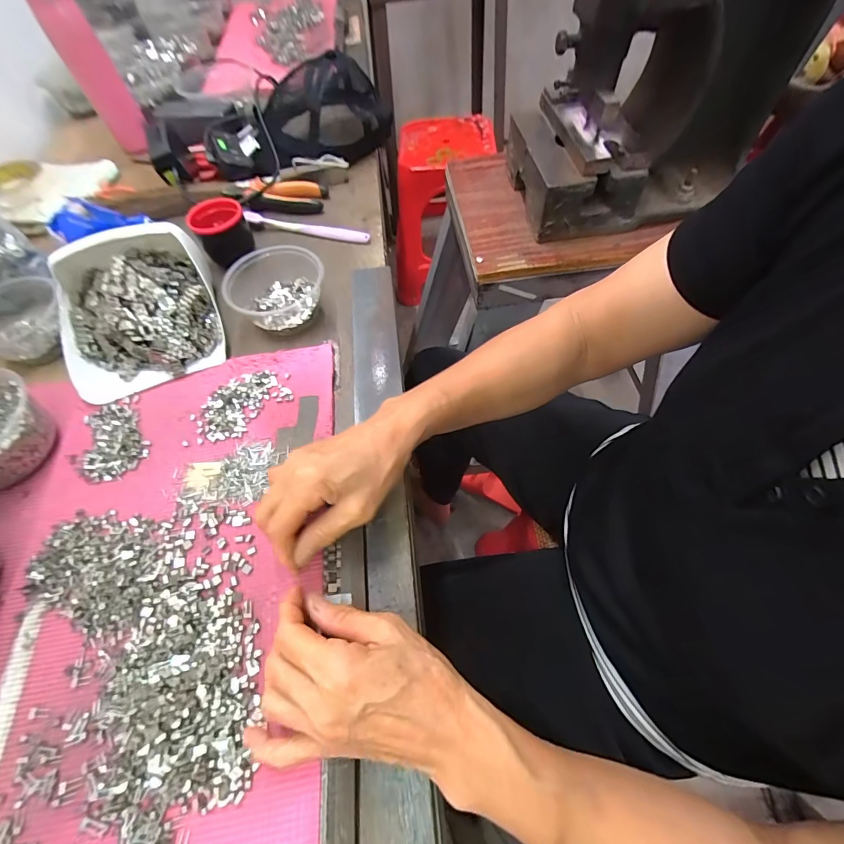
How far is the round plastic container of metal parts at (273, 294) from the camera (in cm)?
45.1
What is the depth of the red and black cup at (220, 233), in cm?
50.5
